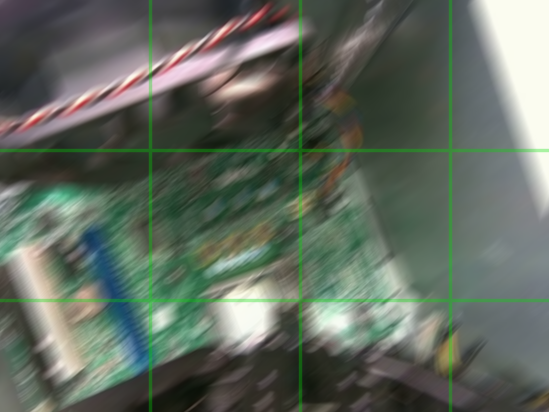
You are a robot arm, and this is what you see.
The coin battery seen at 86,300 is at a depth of 21.4 centimeters.
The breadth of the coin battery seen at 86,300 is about 2.2 centimeters.
